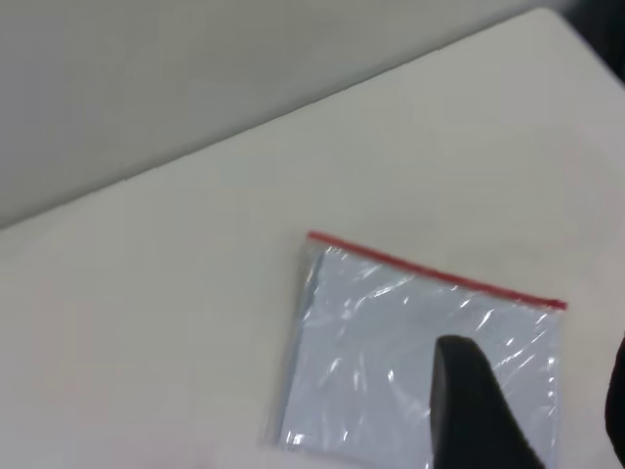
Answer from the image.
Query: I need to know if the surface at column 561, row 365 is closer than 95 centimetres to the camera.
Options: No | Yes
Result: Yes
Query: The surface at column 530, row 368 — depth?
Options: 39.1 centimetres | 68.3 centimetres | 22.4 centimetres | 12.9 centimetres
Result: 68.3 centimetres
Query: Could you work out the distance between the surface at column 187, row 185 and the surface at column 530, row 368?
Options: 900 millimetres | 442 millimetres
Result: 442 millimetres
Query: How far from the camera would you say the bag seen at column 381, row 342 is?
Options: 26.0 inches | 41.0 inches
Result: 26.0 inches
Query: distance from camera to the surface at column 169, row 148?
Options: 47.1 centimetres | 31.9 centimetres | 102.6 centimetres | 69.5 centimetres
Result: 69.5 centimetres
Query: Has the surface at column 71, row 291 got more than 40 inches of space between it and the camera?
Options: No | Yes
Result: No
